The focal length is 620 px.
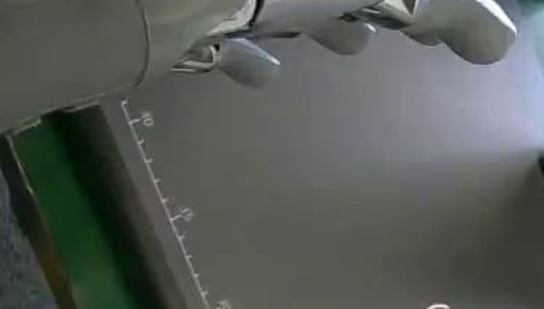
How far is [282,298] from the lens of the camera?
294 mm

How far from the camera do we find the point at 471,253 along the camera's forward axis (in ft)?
1.221

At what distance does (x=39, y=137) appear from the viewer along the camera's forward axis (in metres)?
0.283

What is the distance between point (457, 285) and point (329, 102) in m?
0.135

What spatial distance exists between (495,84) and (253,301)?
25.6 centimetres

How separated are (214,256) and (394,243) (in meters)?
0.112

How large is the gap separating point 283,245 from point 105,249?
8.2 centimetres

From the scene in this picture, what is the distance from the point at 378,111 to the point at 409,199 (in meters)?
0.055

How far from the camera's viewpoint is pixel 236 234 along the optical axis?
290mm

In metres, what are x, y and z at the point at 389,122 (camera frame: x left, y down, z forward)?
(-0.071, -0.019, 0.365)

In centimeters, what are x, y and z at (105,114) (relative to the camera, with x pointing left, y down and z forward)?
(6.9, -1.6, 27.3)

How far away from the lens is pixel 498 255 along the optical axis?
386mm

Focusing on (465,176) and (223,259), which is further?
(465,176)

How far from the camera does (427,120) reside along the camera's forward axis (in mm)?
383

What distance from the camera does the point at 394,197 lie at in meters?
0.351

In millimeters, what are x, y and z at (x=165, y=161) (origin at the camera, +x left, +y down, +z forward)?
(46, 4, 282)

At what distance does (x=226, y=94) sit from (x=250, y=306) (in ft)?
0.338

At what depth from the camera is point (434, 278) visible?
35.1 cm

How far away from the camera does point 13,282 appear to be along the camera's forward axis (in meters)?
0.906
